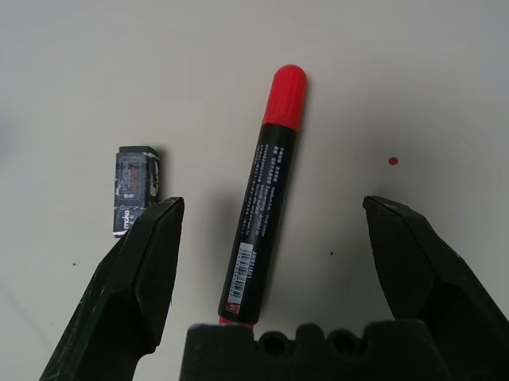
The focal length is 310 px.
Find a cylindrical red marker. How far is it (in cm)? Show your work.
Pixel: (263, 206)
Edges: (246, 191), (285, 200)
Size in pixels = √((285 − 246)² + (200 − 191)²) = 40 px
Real size ≈ 1.8 cm
Distance from the camera = focal length × real size ÷ size in pixels = 310 × 1.8 ÷ 40 = 13.9 cm
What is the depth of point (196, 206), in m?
0.152
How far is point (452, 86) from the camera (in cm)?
14.8
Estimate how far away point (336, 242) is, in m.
0.147
